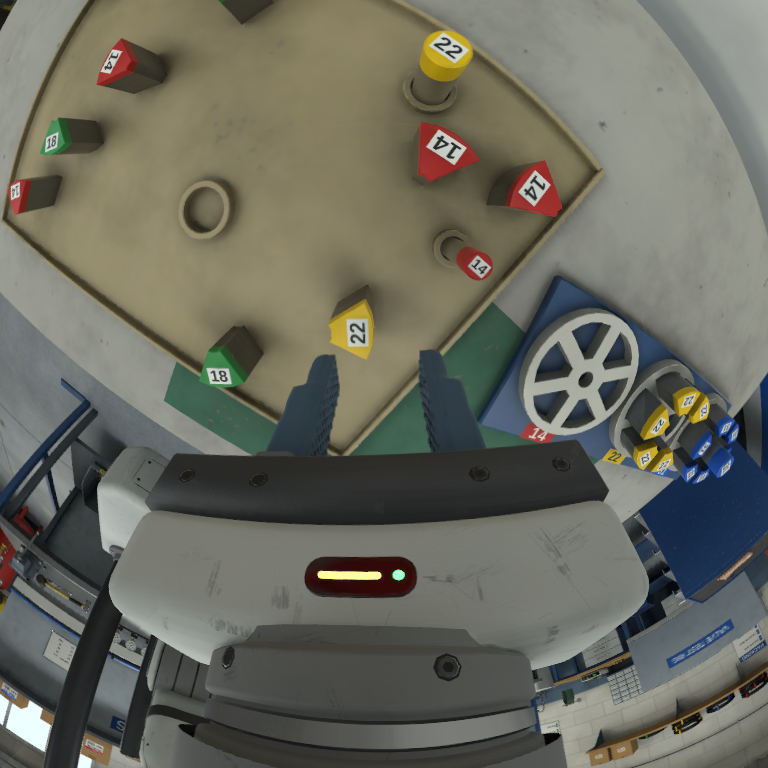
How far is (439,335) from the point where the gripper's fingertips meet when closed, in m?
0.092

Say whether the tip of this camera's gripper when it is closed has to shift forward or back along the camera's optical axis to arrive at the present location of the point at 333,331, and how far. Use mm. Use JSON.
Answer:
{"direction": "forward", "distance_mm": 25}

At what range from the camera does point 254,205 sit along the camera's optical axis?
18.9cm

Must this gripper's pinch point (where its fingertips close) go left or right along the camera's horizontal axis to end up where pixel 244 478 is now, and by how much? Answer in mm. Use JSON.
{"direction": "left", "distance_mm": 30}

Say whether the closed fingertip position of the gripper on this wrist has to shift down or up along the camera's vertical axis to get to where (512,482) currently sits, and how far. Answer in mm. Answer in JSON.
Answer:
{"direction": "down", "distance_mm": 28}

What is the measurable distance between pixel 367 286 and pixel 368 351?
0.048 metres

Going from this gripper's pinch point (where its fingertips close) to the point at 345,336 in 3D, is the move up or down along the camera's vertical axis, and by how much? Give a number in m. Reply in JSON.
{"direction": "up", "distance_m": 0.021}

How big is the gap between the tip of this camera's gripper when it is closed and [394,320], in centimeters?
8.0

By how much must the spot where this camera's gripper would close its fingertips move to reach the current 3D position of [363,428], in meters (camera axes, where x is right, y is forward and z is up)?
(-0.015, 0.117, -0.045)

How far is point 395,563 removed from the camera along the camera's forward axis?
0.051 metres

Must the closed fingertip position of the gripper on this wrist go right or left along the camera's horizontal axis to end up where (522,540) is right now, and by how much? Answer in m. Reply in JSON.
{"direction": "right", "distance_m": 0.028}

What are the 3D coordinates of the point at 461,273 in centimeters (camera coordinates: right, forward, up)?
(5.3, 21.5, 7.6)

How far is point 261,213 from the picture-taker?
19.2 cm

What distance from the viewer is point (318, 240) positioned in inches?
8.01

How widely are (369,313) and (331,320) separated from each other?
0.023 m

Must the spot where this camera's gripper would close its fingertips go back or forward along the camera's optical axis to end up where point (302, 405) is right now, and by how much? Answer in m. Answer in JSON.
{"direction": "back", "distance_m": 0.044}

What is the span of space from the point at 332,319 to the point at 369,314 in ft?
0.075

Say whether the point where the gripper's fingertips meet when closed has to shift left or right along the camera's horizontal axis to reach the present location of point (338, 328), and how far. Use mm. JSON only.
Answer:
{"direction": "left", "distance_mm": 23}

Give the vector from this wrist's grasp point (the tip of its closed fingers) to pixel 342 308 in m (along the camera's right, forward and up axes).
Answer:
(-0.023, 0.035, 0.039)

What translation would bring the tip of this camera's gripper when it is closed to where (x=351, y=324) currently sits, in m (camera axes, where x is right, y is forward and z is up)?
(-0.016, 0.022, 0.027)
